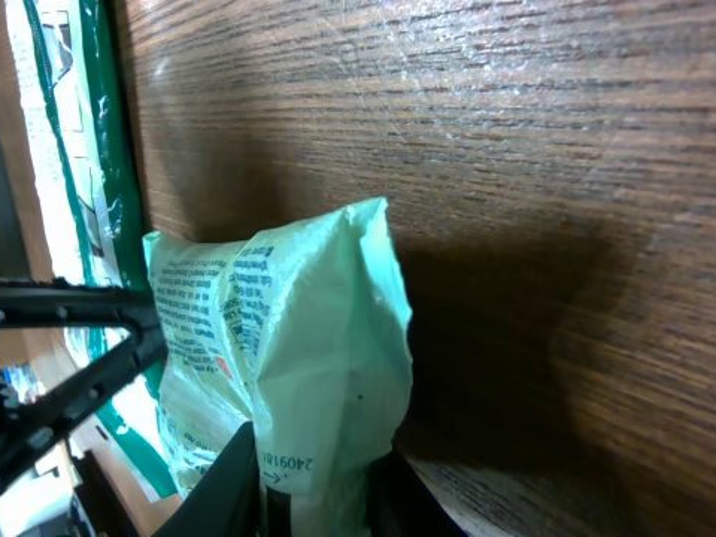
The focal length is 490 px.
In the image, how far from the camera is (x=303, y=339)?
7.0 centimetres

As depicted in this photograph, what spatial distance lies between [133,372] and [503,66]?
0.137m

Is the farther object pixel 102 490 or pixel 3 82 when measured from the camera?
pixel 102 490

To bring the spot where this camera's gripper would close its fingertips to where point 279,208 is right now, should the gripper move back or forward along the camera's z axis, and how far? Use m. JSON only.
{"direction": "forward", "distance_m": 0.020}

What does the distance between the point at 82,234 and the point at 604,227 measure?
0.231m

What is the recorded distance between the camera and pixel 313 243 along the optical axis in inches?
2.93

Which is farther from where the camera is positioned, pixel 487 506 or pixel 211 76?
pixel 211 76

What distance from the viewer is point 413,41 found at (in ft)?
0.251

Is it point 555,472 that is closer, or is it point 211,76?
point 555,472

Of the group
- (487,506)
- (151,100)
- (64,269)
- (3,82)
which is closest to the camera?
(487,506)

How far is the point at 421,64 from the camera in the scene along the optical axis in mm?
77

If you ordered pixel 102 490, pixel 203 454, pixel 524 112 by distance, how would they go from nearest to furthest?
1. pixel 524 112
2. pixel 203 454
3. pixel 102 490

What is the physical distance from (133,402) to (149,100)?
0.486 ft

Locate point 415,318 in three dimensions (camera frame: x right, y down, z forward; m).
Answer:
(0.010, 0.009, 0.092)

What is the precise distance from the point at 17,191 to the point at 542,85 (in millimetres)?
500

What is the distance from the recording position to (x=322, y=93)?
94 mm

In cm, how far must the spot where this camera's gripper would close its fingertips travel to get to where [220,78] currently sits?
9.0

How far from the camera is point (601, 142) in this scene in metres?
0.062

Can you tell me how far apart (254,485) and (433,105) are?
0.065m

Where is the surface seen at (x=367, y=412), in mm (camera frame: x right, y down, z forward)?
(1, 21, 73)

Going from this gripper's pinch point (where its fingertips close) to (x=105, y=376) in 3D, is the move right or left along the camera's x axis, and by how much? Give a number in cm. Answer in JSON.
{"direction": "left", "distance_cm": 7.0}

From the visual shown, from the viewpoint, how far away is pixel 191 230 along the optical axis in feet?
0.508

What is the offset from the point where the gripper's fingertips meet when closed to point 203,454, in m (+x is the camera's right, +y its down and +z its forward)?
(-0.031, 0.014, 0.028)

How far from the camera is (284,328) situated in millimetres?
70

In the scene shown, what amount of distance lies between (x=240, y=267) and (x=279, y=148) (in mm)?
32

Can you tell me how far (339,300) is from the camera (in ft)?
0.234

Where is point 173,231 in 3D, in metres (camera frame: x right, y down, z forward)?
(-0.065, -0.013, 0.166)
